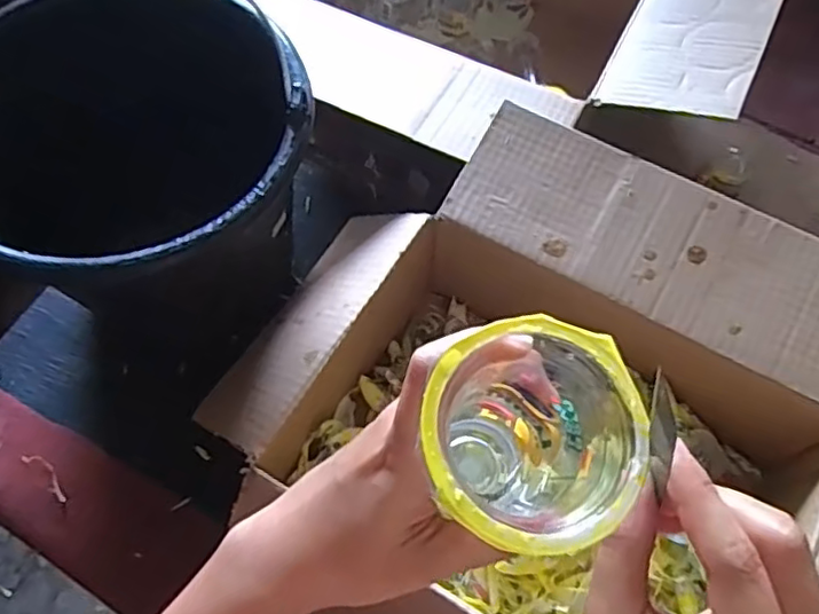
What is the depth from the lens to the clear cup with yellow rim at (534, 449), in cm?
27.3
